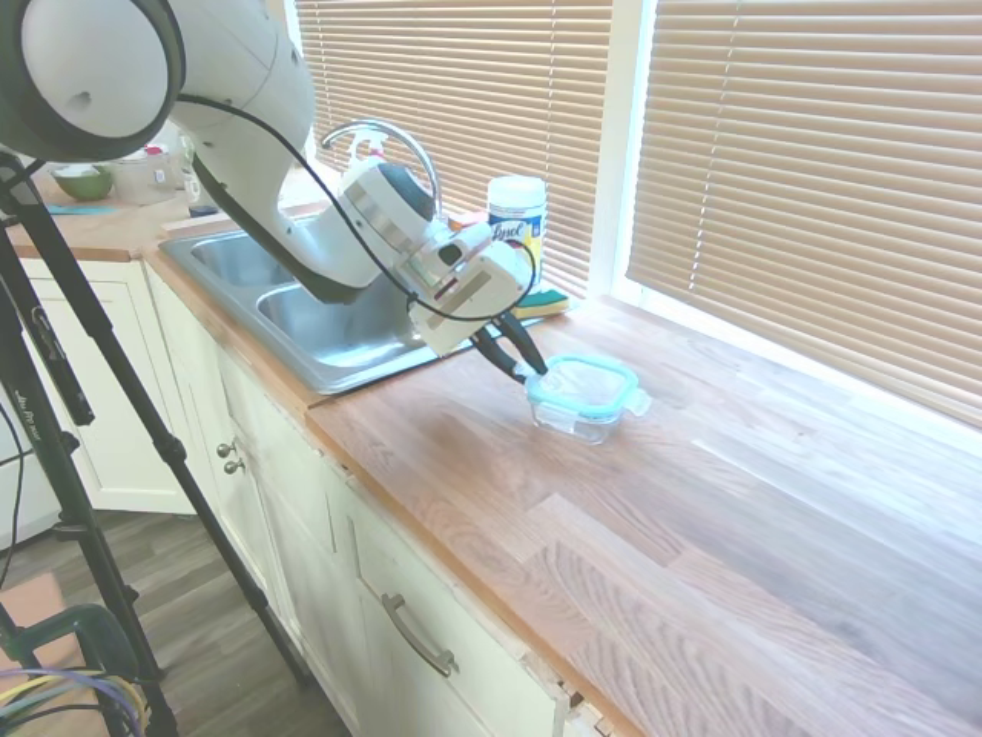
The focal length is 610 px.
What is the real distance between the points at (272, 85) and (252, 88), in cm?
1.7
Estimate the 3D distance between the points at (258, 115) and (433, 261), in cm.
30.7
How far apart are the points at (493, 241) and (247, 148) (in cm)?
32.2
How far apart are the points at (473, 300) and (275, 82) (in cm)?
36.8
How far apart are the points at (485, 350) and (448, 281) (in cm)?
11.0
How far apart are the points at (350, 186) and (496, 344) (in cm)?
27.7
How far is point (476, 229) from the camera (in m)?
0.734
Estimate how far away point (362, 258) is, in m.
0.670
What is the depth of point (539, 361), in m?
0.797
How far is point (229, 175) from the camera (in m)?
0.509
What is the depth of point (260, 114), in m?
0.463
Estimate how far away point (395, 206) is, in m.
0.652
